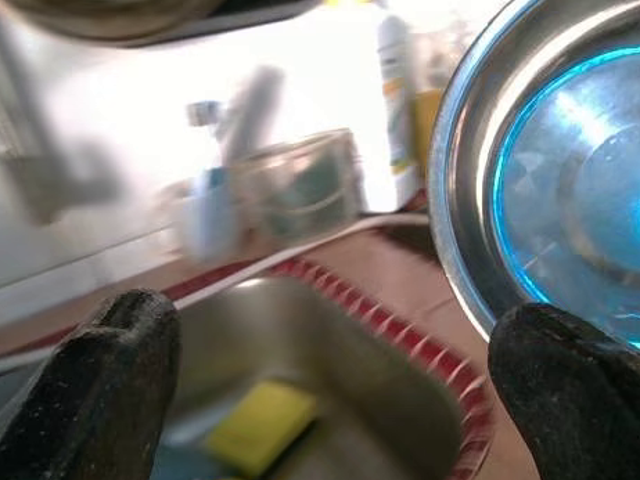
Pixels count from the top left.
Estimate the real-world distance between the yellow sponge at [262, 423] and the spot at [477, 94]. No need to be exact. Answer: 427mm
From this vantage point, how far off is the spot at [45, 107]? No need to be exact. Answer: 495mm
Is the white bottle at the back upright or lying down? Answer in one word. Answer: Upright
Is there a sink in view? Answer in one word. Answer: Yes
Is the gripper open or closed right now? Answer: The gripper is open, with its two dark fingers spread apart.
